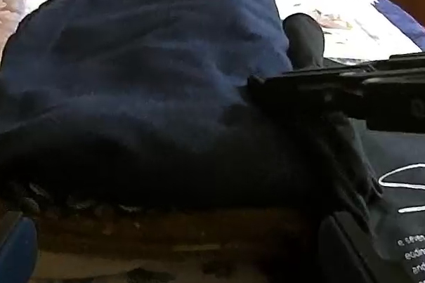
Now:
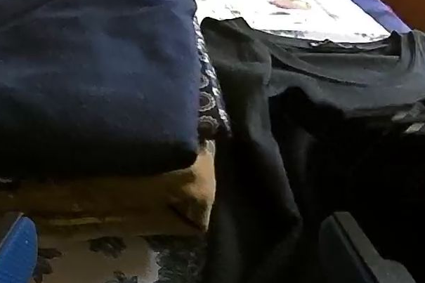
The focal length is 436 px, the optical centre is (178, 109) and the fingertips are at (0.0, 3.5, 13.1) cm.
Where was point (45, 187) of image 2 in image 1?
[171, 215]
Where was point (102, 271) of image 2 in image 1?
out of view
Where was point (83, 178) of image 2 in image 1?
[214, 209]
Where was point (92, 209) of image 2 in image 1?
[215, 237]
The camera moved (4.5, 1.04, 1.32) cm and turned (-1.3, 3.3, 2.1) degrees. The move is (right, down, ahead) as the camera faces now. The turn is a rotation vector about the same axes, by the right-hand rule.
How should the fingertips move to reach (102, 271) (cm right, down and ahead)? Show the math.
In image 1: out of view, so can't triangulate
Depth by eye ≈ 18.9 cm
Right of the camera ≈ -3.5 cm
Down from the camera ≈ 7.5 cm
From the fingertips = (right, down, depth) - fingertips = (-3.5, 7.5, 18.9) - (0.0, 3.5, 13.1) = (-3.5, 4.0, 5.8) cm
If I closed now, would that point be between the fingertips? no
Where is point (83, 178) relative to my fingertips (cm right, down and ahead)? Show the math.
In image 1: (214, 209)
Lens distortion: small
Without the rotation = (214, 209) rotated by (1.3, -3.3, -2.1) degrees = (192, 197)
Shift in x = 192 - 83 = 109 px
Pixels from centre = 192 - 178 = 14 px
Depth = (focal length × move right - pixels from centre × move ahead) / shift = (436 × 4.5 - 14 × 1.32) / 109 = (1962 - 18.48) / 109 = 1943.52 / 109 = 17.8 cm
Right of the camera = (x - centre x) × depth / focal length = (83 - 178) × 17.8 / 436 = -3.9 cm
Down from the camera = (y - centre y) × depth / focal length = (178 - 109) × 17.8 / 436 = 2.8 cm
From the fingertips = (right, down, depth) - fingertips = (-3.9, 2.8, 17.8) - (0.0, 3.5, 13.1) = (-3.9, -0.7, 4.7) cm
If I closed now, would that point be between the fingertips? no
